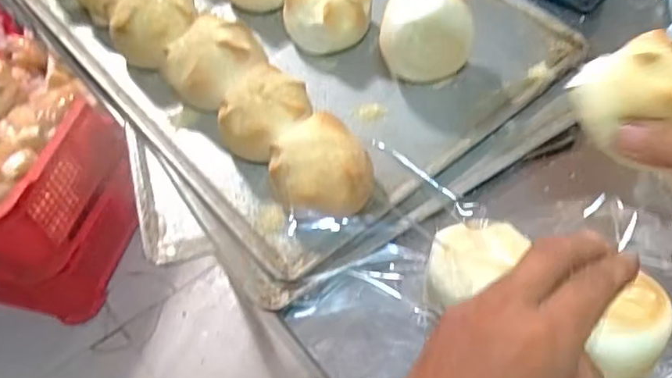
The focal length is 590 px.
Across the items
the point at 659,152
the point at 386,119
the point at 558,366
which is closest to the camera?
the point at 558,366

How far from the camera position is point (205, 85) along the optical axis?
0.450 meters

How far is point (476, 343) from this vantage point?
0.237 meters

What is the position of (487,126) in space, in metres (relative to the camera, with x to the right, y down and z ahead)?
(0.118, -0.049, 0.453)

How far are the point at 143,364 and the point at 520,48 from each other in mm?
926

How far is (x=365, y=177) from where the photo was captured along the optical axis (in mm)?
396

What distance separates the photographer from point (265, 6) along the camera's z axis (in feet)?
1.728

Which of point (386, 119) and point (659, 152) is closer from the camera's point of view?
point (659, 152)

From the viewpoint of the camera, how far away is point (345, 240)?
0.397 meters

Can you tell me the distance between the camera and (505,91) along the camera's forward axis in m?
0.472

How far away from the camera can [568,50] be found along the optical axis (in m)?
0.489

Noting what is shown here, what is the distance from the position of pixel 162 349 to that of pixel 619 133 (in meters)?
1.016

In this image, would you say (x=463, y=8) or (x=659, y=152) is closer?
(x=659, y=152)

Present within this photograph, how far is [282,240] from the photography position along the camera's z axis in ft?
1.332

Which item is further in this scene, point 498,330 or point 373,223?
point 373,223

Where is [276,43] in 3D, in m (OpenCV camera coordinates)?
(-0.051, -0.126, 0.518)

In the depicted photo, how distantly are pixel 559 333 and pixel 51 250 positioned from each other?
3.168 ft

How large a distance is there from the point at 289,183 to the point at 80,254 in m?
0.820

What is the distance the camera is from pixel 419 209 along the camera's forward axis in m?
0.415

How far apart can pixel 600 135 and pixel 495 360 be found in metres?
0.149

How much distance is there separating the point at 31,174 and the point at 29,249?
0.122 m

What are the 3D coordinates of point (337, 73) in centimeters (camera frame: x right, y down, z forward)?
(0.2, -9.6, 49.6)

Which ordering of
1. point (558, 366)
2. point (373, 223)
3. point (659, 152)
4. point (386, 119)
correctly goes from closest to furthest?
point (558, 366)
point (659, 152)
point (373, 223)
point (386, 119)
